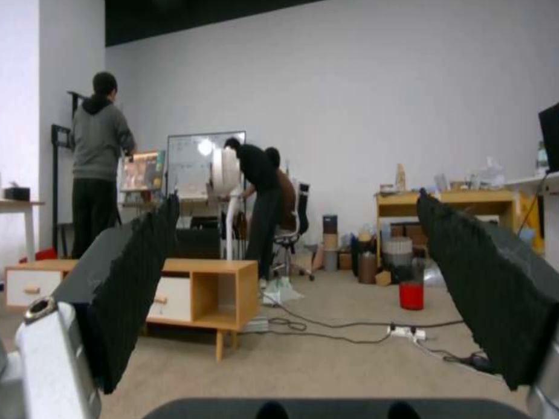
Question: I need to know which of the spot at pixel x=250, y=159 and the spot at pixel x=60, y=80 is farther from the camera. Answer in a sentence.
Answer: Of the pair the spot at pixel x=250, y=159 and the spot at pixel x=60, y=80, the one farther out is the spot at pixel x=60, y=80.

Question: Can you tell me whether the spot at pixel x=458, y=29 or the spot at pixel x=443, y=184 is closer to the camera? Answer in a sentence.
Answer: Out of the spot at pixel x=458, y=29 and the spot at pixel x=443, y=184, closest to the camera is the spot at pixel x=443, y=184.

Question: the depth at the spot at pixel x=311, y=263 in metres? Answer in a sentence.
Answer: Looking through the camera, the spot at pixel x=311, y=263 is about 3.90 meters away.

Question: Let me know the depth of the spot at pixel x=414, y=229. (in metres) Answer in a sentence.
Answer: In camera coordinates, the spot at pixel x=414, y=229 has a depth of 3.76 meters.

Question: So how far away from us is the spot at pixel x=374, y=56 in this picture in metres? Answer in a sentence.
Answer: Along the camera's viewing axis, the spot at pixel x=374, y=56 is 4.28 meters out.

Question: If you measured straight from the spot at pixel x=311, y=263 to the spot at pixel x=374, y=56 with a ruler, what would you get in metres? Answer in a sentence.
Answer: Going straight from the spot at pixel x=311, y=263 to the spot at pixel x=374, y=56 covers 2.44 meters.

